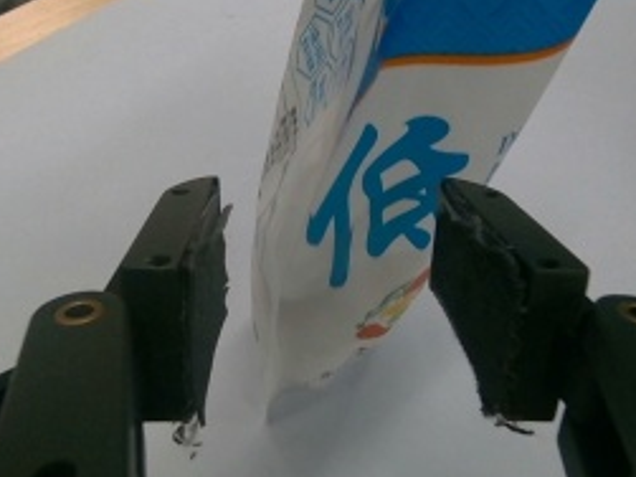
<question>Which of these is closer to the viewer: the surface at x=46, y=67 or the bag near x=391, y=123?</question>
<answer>the bag near x=391, y=123</answer>
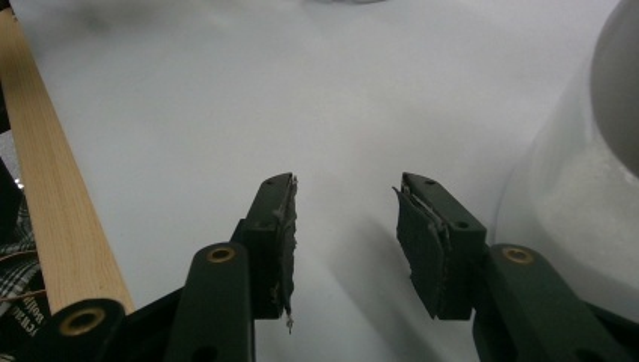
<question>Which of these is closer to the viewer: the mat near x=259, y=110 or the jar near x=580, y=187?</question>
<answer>the jar</answer>
